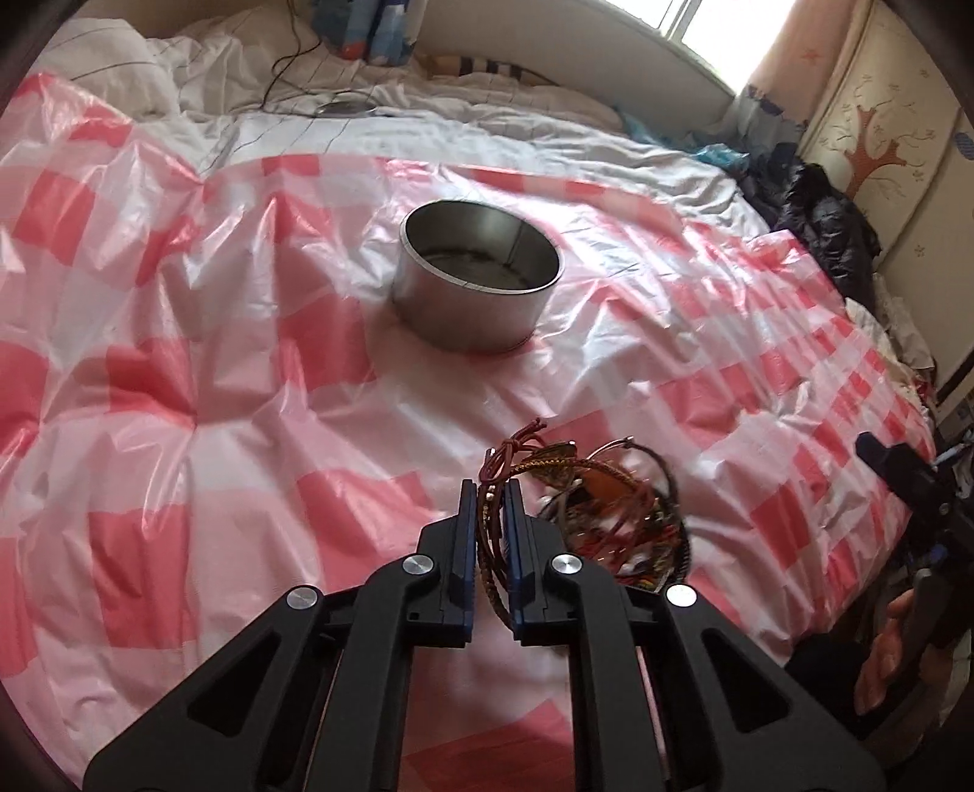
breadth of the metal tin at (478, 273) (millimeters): 85
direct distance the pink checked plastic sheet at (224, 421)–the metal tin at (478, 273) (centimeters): 19.1
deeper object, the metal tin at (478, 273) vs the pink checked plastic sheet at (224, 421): metal tin
